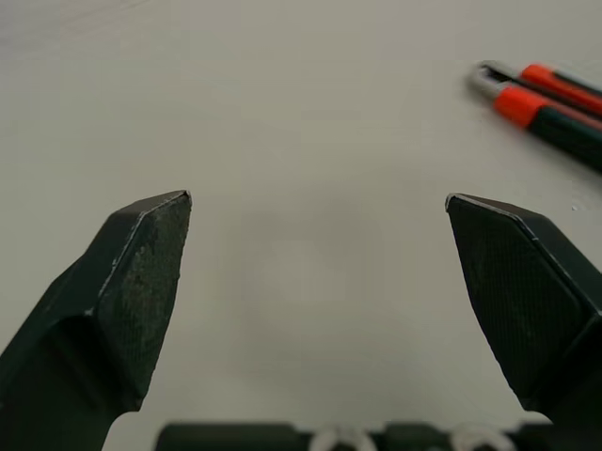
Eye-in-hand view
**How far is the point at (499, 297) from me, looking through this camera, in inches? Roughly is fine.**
The depth is 3in.

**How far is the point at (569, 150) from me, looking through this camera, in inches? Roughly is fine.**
The depth is 7in.

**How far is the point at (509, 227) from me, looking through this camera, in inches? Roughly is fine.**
The depth is 3in.

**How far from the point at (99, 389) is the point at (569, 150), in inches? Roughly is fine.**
Around 8in.

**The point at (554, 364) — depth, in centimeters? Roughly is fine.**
Somewhere near 6cm.

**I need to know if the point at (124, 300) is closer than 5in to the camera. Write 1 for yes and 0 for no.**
1

